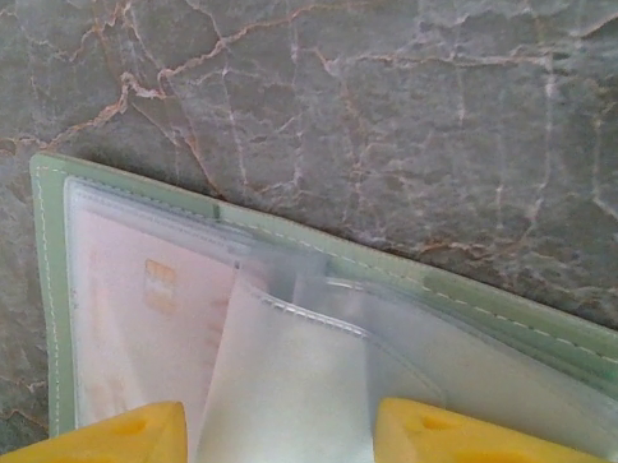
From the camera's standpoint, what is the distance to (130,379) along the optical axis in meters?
0.120

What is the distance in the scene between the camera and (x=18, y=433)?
18.7 cm

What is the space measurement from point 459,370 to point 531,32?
0.172ft

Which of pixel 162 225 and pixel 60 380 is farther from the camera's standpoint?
pixel 60 380

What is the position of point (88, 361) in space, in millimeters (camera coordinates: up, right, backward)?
(-34, -58, -128)

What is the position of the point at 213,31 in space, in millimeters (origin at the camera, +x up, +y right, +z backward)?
(40, -19, -98)

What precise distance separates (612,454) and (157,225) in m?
0.088

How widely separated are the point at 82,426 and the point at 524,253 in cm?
12.7

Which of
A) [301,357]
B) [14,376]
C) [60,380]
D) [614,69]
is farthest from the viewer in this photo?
[14,376]

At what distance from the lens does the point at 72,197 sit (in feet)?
0.381

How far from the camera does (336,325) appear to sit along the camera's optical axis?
0.090m

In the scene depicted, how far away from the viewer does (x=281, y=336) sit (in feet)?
0.306

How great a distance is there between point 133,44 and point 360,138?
0.059 metres

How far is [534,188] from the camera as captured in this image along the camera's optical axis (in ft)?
0.248

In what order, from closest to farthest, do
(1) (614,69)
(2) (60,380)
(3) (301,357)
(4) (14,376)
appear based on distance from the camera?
1. (1) (614,69)
2. (3) (301,357)
3. (2) (60,380)
4. (4) (14,376)

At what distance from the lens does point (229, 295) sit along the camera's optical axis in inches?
3.88

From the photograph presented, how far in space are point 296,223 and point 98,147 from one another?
2.40 inches

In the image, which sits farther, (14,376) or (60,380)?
(14,376)

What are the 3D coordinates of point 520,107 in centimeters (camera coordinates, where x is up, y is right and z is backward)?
(1.8, 3.0, -7.4)

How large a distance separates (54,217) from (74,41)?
0.044 m

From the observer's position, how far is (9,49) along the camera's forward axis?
0.133m

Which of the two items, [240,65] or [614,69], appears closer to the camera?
[614,69]

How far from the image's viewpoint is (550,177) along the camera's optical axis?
7.4cm
